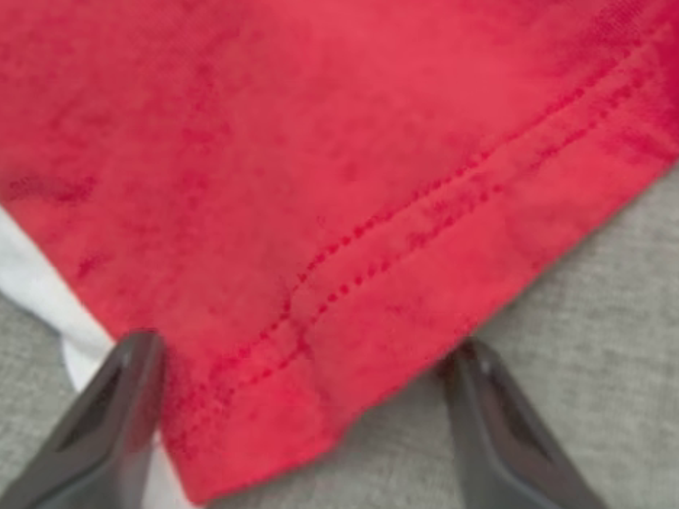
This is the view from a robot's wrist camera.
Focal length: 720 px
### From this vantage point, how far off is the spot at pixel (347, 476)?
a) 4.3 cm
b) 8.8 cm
b) 8.8 cm

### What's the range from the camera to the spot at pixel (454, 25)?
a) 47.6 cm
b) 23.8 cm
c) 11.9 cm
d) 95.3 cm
c) 11.9 cm

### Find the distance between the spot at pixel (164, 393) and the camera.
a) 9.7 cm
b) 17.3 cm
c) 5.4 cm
a) 9.7 cm

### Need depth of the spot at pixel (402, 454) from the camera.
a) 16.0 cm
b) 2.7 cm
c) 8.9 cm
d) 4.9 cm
c) 8.9 cm

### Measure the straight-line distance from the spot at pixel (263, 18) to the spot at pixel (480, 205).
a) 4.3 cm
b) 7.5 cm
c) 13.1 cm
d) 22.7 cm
a) 4.3 cm

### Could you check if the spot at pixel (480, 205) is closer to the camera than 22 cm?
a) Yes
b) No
a) Yes

